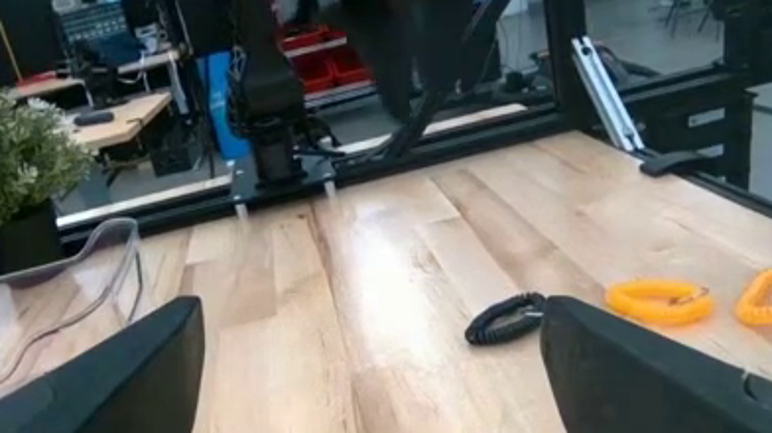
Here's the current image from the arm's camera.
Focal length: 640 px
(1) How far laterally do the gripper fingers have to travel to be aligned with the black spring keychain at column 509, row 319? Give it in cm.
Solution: Right 11.5 cm.
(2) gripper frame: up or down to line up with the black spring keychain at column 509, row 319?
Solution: Down.
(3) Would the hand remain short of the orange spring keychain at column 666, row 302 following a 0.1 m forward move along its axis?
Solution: Yes.
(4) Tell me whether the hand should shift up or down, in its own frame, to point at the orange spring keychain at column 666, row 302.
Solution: Down.
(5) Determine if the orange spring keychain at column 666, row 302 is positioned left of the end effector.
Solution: No.
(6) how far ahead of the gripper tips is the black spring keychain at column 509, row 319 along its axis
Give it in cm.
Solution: 28.3 cm.
